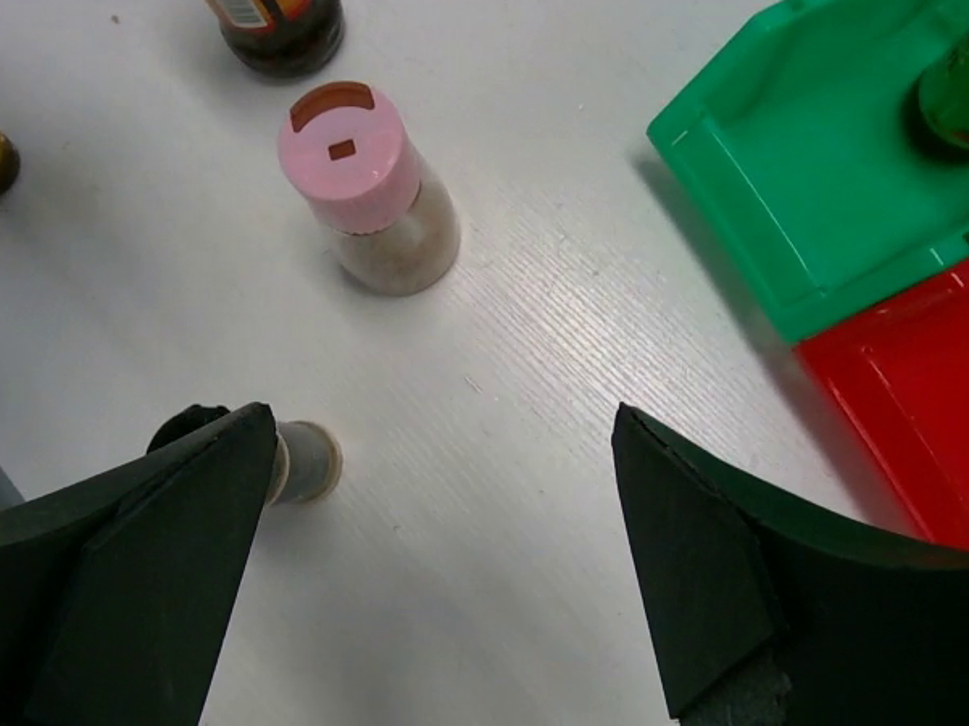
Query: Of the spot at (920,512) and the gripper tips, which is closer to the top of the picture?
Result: The gripper tips are closer to the top edge than the spot at (920,512).
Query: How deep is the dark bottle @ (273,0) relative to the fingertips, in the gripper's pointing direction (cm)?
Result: Roughly 23.2 centimeters ahead of the tips.
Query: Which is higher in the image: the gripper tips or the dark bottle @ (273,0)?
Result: The dark bottle @ (273,0) is higher in the image.
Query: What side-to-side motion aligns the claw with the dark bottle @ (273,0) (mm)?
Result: 88 millimeters left to line up with the dark bottle @ (273,0).
